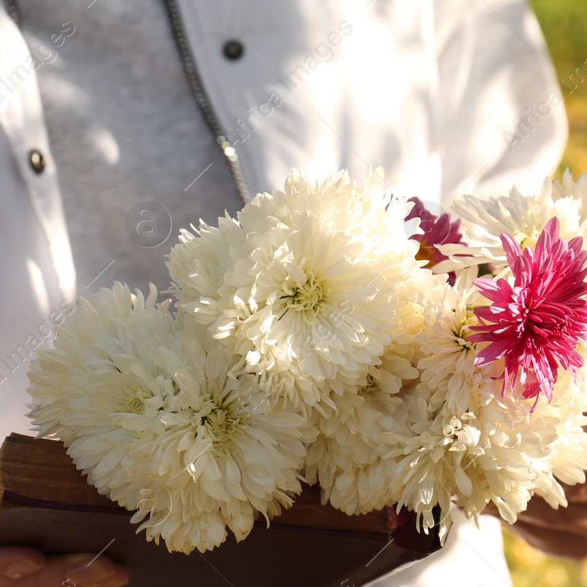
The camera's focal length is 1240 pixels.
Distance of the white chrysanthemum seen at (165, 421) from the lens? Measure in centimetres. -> Maybe 42.3 cm.
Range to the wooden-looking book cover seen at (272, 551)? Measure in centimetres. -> Its depth is about 49.1 cm.
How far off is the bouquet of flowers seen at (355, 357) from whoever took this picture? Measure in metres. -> Roughly 0.421 m from the viewpoint.
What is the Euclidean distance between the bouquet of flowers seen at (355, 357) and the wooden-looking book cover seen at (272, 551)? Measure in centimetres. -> Around 10.8 cm.
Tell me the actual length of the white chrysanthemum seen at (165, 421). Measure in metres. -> About 0.099 m.
